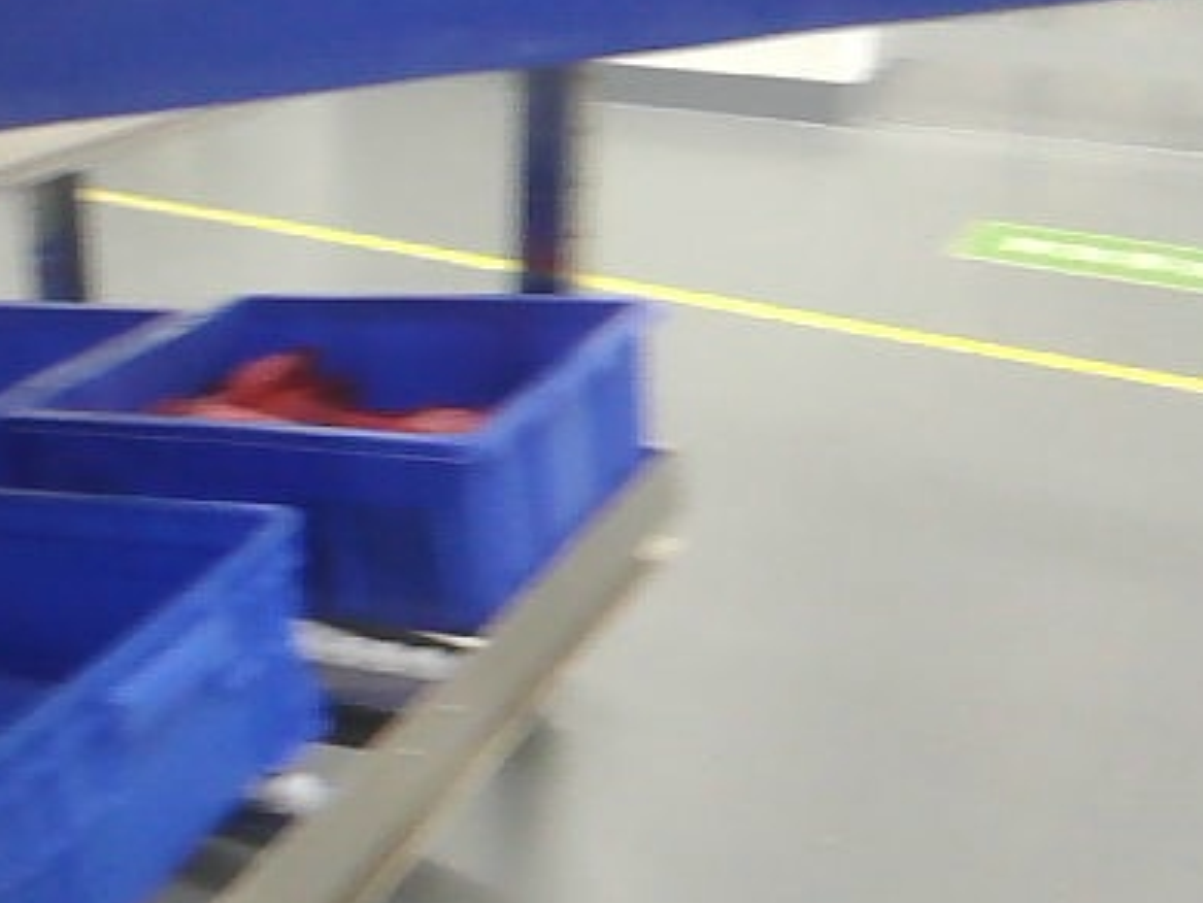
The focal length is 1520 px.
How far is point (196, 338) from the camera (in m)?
1.488
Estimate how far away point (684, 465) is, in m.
1.370
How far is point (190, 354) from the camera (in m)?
1.474
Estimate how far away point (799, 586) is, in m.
1.892
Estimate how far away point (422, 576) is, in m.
1.177
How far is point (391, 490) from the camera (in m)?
1.165
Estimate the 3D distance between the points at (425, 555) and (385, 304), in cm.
42.0
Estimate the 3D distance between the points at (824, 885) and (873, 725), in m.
0.269
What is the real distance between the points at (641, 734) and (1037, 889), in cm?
41.5
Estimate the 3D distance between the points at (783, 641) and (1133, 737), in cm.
38.0
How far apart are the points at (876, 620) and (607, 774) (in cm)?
46.8
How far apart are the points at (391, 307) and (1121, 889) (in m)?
0.873
